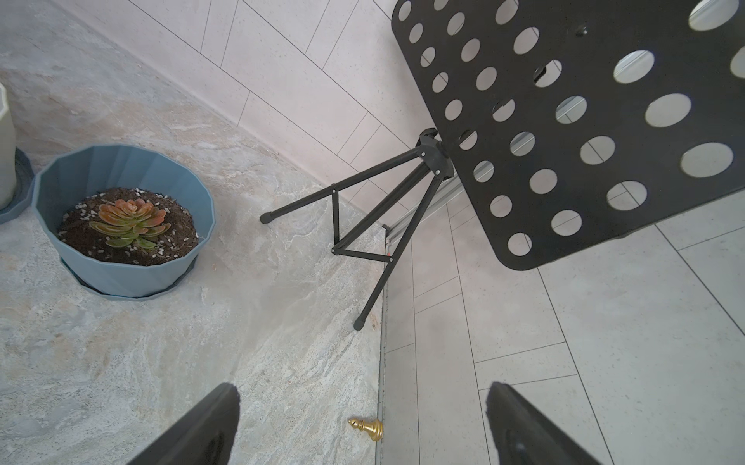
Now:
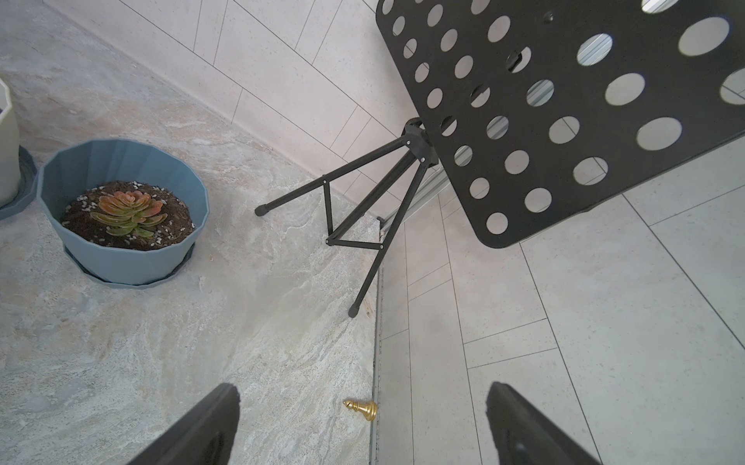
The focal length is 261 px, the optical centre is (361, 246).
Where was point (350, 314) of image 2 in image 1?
[356, 327]
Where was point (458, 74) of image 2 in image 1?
[479, 86]
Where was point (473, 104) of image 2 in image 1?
[495, 117]
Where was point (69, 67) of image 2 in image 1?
[71, 65]
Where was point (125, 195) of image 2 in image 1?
[127, 204]
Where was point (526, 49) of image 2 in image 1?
[555, 62]
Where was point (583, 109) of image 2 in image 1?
[620, 129]
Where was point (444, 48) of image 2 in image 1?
[464, 58]
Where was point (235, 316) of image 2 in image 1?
[238, 329]
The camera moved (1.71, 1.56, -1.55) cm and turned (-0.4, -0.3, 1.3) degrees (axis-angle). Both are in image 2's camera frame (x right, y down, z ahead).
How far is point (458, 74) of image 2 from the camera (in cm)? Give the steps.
In image 1: (479, 86)
Lens distortion: small, but non-square pixels can throw off triangulation
Depth ≈ 31.4 cm
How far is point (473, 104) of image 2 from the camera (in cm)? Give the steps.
In image 1: (495, 117)
Lens distortion: small, but non-square pixels can throw off triangulation
Depth ≈ 31.0 cm
